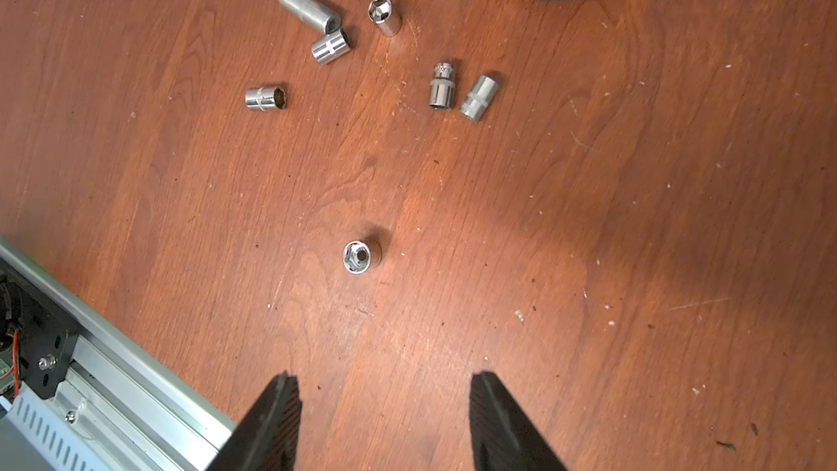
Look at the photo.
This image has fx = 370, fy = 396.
To carry something from the small socket at <443, 86> over to the chrome socket at <317, 16>, which direction in the camera image does the arm travel, left or right?
=> Left.
To keep a tool well away from the chrome socket at <317, 16>, on which side of the small socket at <443, 86> should it wait, right or left in the image?
=> Right.
